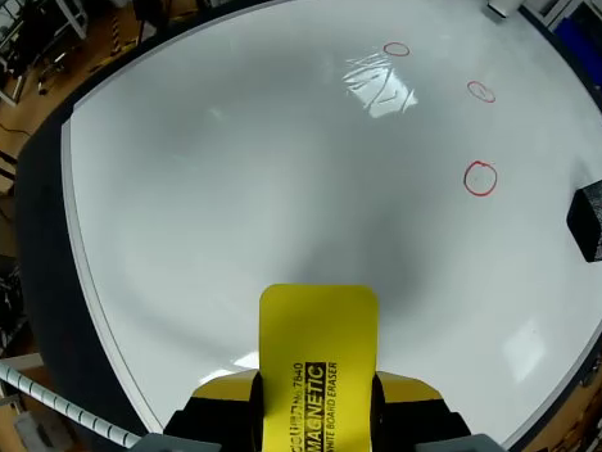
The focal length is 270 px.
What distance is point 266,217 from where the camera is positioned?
19.5cm

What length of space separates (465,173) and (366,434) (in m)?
0.216

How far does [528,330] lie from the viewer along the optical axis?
0.558ft

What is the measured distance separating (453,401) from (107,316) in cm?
29.9

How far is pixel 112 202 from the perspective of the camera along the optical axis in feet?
0.659

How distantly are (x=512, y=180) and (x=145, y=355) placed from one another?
0.365 meters

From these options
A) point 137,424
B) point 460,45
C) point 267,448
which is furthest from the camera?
point 460,45

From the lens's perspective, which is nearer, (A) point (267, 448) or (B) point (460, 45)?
(A) point (267, 448)

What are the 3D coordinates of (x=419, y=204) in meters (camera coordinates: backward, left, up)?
(-0.197, -0.092, 0.018)

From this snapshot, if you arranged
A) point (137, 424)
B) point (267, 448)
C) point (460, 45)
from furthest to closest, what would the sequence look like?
point (460, 45) → point (137, 424) → point (267, 448)

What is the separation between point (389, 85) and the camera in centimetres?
22.6

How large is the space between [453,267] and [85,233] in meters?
0.323

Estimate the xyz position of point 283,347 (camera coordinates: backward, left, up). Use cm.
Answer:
(-9.6, 0.7, -4.6)

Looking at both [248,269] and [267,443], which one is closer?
[267,443]

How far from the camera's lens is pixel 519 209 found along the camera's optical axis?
0.648 ft

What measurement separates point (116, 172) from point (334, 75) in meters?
0.222

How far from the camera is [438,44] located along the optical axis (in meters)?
0.248

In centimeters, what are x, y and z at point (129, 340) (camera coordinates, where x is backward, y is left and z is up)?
(-17.3, 14.2, -8.8)

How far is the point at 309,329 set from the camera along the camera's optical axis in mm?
99

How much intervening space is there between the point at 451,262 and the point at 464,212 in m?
0.045

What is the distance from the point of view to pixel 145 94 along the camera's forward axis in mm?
229

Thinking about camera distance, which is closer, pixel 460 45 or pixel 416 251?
pixel 416 251

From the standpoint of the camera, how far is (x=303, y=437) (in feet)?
0.263
